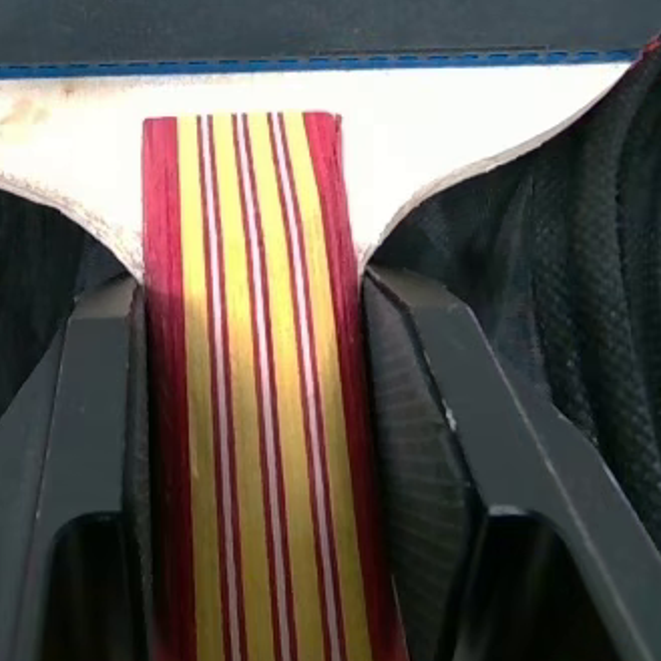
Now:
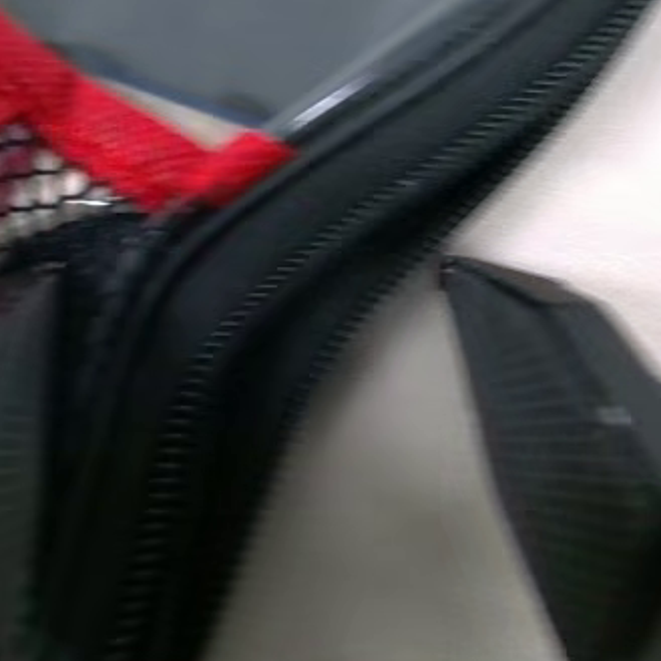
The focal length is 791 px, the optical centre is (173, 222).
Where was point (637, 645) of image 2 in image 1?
on the gripper
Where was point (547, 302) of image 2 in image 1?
on the gripper
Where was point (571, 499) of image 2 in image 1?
on the gripper
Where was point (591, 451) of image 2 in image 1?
on the gripper
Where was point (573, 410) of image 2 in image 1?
on the gripper
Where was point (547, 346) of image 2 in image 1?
on the gripper
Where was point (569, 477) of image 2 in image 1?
on the gripper
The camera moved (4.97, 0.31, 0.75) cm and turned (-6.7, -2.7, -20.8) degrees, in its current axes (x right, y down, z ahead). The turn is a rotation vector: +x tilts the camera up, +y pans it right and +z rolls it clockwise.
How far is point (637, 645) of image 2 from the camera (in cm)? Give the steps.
Match in image 1: it moves with the camera, so can't triangulate
Depth by eye ≈ 6.7 cm
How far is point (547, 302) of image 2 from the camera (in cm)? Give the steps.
Match in image 1: it moves with the camera, so can't triangulate
Depth by eye ≈ 8.1 cm
